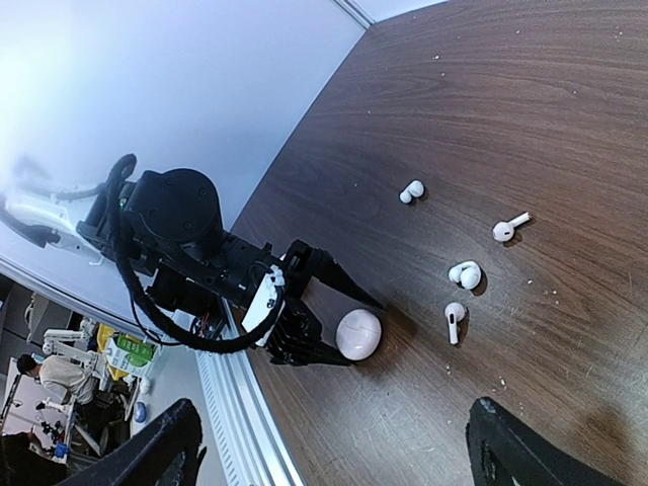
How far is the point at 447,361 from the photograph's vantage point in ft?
0.81

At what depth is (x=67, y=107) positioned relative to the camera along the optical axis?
56.6 cm

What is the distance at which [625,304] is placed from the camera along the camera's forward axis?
159 mm

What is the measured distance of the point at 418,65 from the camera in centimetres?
47.7

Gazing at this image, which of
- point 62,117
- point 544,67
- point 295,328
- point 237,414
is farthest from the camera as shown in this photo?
point 62,117

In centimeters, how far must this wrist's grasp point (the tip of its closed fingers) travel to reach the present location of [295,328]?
11.3

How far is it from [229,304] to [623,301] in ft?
1.89

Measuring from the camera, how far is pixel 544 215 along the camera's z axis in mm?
234

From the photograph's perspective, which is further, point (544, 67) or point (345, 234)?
point (345, 234)

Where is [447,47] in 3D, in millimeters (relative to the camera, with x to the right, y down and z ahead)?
(179, -293, 443)

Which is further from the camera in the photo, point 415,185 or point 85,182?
point 85,182

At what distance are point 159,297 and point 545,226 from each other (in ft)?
1.90

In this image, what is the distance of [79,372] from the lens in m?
2.58

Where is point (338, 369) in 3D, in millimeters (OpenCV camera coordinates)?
(10, 129, 330)

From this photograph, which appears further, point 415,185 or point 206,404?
point 206,404

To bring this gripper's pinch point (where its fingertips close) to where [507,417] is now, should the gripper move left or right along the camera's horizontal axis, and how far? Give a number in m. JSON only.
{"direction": "right", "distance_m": 0.046}

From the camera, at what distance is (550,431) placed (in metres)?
0.16

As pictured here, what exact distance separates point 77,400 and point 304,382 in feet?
11.93

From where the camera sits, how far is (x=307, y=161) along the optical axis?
2.035 ft

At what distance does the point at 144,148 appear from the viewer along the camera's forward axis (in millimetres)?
679

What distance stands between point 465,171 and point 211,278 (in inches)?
10.27

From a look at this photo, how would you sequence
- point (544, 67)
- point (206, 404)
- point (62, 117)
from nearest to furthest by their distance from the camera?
point (544, 67), point (206, 404), point (62, 117)

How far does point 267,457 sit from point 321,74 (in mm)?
814

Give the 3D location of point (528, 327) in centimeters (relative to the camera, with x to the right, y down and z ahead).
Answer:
(14.0, 6.1, 20.9)

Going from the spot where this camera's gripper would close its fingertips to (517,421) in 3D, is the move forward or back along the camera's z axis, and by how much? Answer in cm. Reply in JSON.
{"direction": "back", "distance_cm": 2.0}

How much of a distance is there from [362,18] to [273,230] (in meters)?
0.62

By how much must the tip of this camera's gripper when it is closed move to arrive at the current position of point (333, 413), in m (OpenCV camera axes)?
(0.003, 0.113, 0.213)
